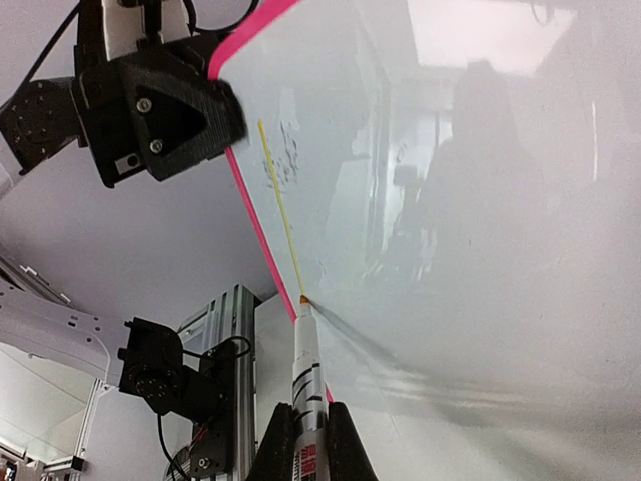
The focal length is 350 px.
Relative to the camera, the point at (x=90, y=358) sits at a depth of 11.6in.
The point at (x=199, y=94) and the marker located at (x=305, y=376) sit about 4.0in from each other.
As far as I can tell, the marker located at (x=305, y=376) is 4.1in from the camera.
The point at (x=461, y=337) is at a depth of 2.9in.
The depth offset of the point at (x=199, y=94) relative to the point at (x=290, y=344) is -12.5in.
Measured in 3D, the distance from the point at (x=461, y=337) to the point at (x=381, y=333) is 1.3in.
